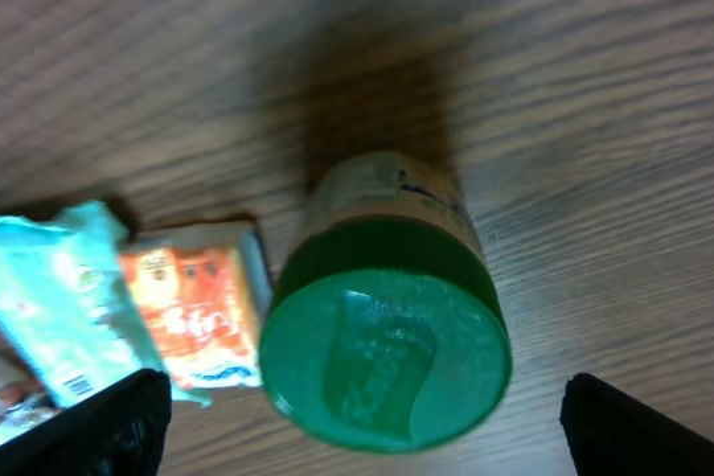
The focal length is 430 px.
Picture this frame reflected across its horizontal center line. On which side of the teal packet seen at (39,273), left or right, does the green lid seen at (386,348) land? Right.
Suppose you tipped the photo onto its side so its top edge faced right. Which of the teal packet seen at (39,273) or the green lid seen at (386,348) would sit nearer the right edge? The teal packet.
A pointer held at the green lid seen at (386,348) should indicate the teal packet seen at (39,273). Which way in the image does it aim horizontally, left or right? Left.
